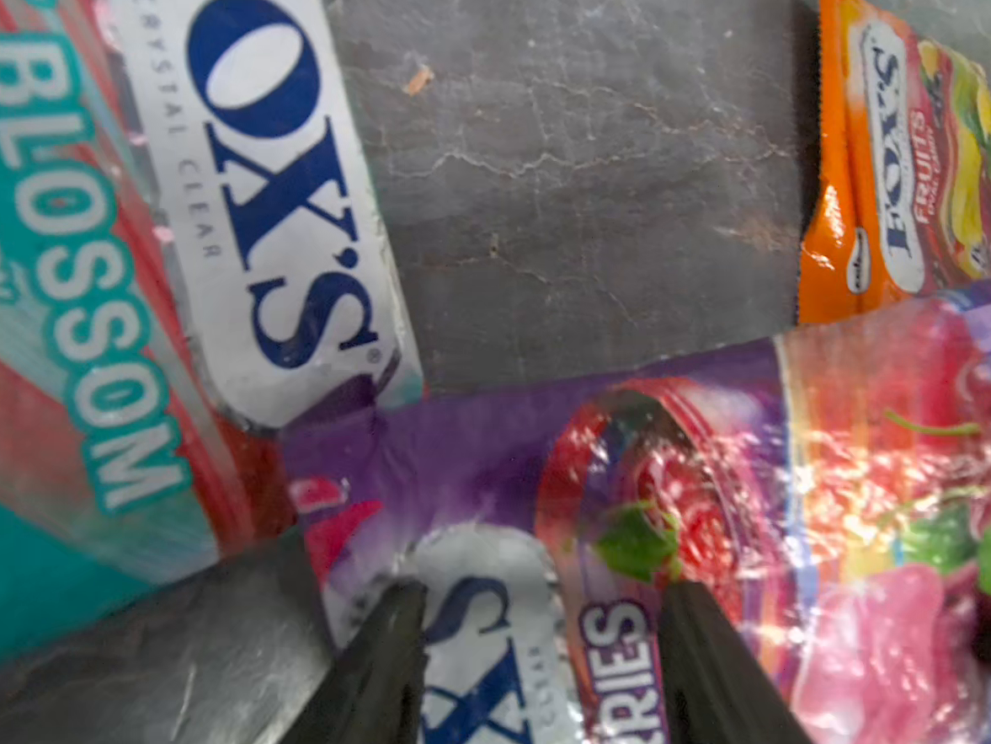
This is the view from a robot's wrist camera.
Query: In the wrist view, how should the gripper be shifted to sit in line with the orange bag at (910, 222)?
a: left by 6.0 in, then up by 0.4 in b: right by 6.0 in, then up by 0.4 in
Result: b
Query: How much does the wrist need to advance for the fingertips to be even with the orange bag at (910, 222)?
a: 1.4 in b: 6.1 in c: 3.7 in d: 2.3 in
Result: b
